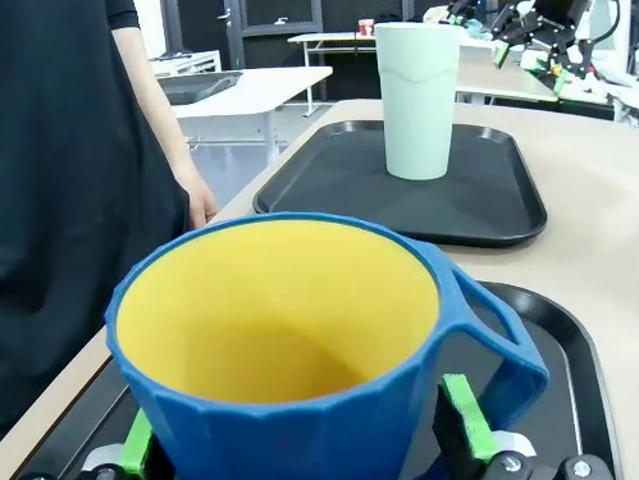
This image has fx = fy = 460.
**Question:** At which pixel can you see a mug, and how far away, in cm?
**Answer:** x=297, y=385, 15.0 centimeters

